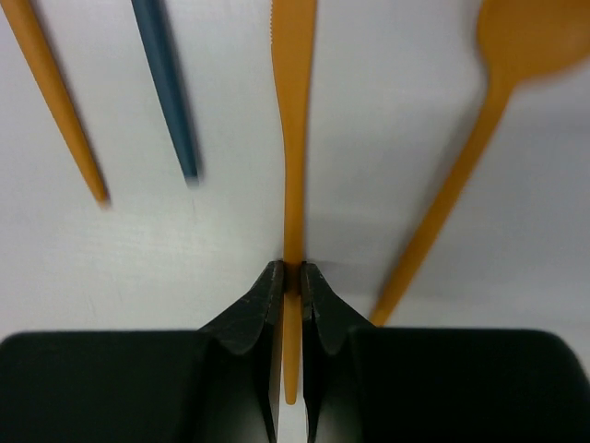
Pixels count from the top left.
Pick the nearer of the dark blue handle at (166, 82) and pixel (579, 322).
the dark blue handle at (166, 82)

What distance is the orange handle at (58, 101) from the camera at in metres?
0.129 m

Could you check which is nearer to the camera, the orange knife at (295, 138) or pixel (410, 372)?
pixel (410, 372)

Looking at this photo, what's the depth of the orange spoon at (479, 138) in metres?
0.125 m

I need to know which is nearer the camera, pixel (83, 114) or pixel (538, 51).
pixel (538, 51)

